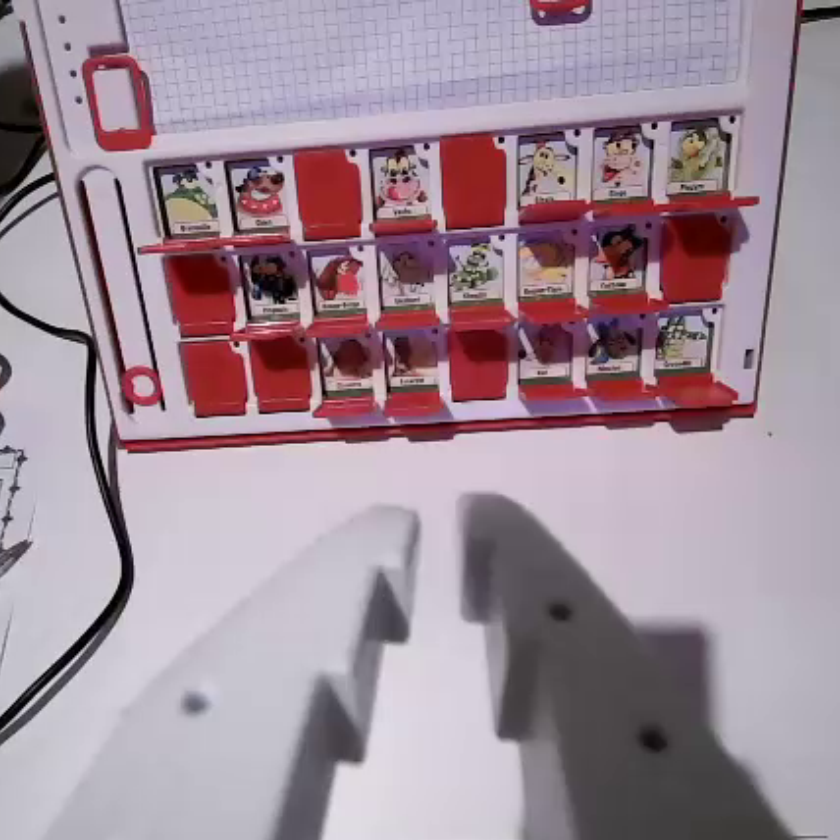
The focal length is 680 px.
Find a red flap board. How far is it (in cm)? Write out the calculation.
Location: (475, 165)
Endpoints: (442, 183), (504, 179)
Size in pixels = sqrt((504 - 442)^2 + (183 - 179)^2) = 62 px
Real size: about 2.7 cm
Distance = focal length * real size / size in pixels = 680 * 2.7 / 62 = 29.6 cm
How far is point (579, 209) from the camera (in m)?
0.29
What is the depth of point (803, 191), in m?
0.38
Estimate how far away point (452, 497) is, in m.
0.32
